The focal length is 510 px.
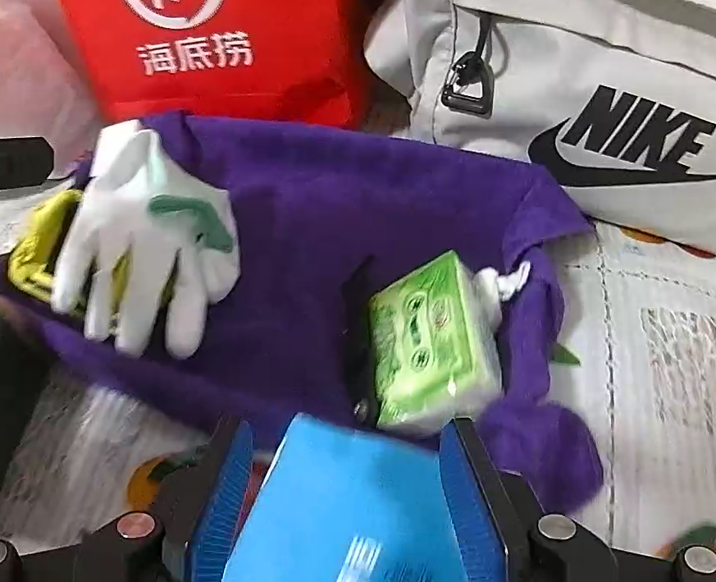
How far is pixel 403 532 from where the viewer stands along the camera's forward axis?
0.484 feet

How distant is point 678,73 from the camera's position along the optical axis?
9.16 inches

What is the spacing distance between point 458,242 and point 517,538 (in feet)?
0.797

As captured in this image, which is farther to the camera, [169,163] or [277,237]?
[277,237]

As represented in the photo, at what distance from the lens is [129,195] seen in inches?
10.56

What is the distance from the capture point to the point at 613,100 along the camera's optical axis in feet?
0.821

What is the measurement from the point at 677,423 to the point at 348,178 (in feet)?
0.856

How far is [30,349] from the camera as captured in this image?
24.6cm

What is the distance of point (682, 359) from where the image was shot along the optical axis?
243 millimetres

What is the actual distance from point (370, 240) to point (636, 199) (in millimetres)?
174

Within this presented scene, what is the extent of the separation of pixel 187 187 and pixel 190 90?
0.135 m

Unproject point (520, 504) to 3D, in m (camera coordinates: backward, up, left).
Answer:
(-0.083, -0.039, -0.030)

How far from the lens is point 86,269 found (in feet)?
0.853

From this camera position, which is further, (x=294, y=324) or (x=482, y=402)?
(x=294, y=324)

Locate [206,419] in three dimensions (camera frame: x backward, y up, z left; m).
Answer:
(-0.224, -0.060, 0.071)

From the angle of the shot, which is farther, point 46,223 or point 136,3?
point 136,3

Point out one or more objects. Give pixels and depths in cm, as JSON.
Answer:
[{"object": "glove", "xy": [139, 244], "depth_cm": 25.4}, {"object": "tissue pack", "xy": [434, 342], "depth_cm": 21.2}]

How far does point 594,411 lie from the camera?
22.9 cm
